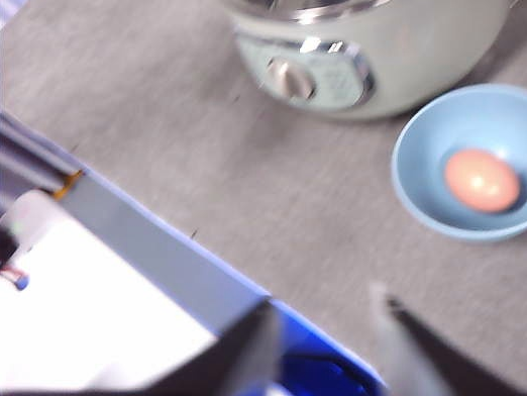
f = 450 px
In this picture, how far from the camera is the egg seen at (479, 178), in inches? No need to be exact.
Its depth is about 13 inches.
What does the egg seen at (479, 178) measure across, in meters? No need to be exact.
Something like 0.04 meters.
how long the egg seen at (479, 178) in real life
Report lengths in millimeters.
57 millimeters end to end.
